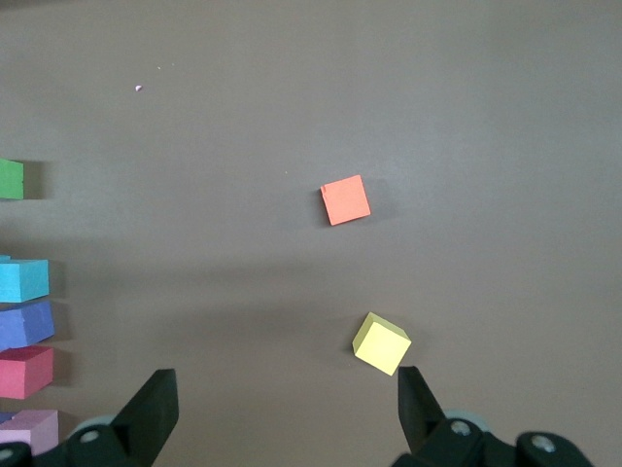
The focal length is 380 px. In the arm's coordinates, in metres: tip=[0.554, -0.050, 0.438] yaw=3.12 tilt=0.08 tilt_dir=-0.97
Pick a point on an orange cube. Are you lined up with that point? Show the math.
Orange cube: pixel (344, 197)
Where the gripper would land: (316, 257)
Offset right in the image ≈ 0.042 m
Offset up in the image ≈ 0.094 m
Image right, in the arm's axes = (cos(yaw), sin(yaw)) = (cos(3.12), sin(3.12)) = (-1.000, 0.022)
Image up, in the arm's axes = (-sin(yaw), cos(yaw)) = (-0.022, -1.000)
Move = offset right * image right + offset up * image up = 0.042 * (-1.000, 0.022) + 0.094 * (-0.022, -1.000) = (-0.044, -0.093) m
Goal = tip + move = (0.554, -0.050) + (-0.044, -0.093) = (0.510, -0.143) m
Length of the move = sqrt((-0.044)^2 + (-0.093)^2) = 0.103 m
Lined up (within 0.02 m)? 0.103 >= 0.02, so no
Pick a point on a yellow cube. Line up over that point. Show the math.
Yellow cube: pixel (381, 344)
Where the gripper would land: (316, 257)
Offset right in the image ≈ 0.095 m
Offset up in the image ≈ -0.123 m
Image right, in the arm's axes = (cos(yaw), sin(yaw)) = (cos(3.12), sin(3.12)) = (-1.000, 0.022)
Image up, in the arm's axes = (-sin(yaw), cos(yaw)) = (-0.022, -1.000)
Move = offset right * image right + offset up * image up = 0.095 * (-1.000, 0.022) + (-0.123) * (-0.022, -1.000) = (-0.092, 0.125) m
Goal = tip + move = (0.554, -0.050) + (-0.092, 0.125) = (0.462, 0.075) m
Length of the move = sqrt((-0.092)^2 + 0.125^2) = 0.155 m
Lined up to begin with (within 0.02 m)? 0.155 >= 0.02, so no
